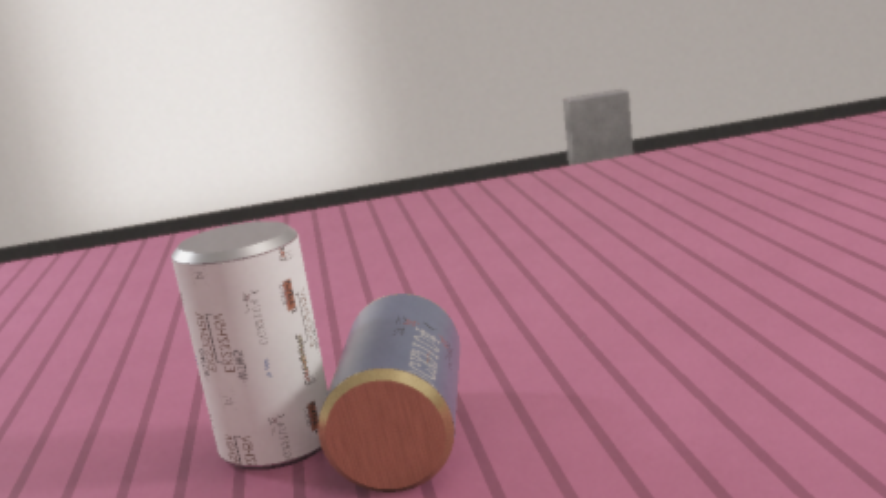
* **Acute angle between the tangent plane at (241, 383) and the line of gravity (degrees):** 0°
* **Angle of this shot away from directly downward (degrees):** 75°
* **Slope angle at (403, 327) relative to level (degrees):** 16°
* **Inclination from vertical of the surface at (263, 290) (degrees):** 0°
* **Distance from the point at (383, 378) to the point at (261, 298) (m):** 0.08 m
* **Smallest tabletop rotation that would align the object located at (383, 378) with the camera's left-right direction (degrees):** 88°
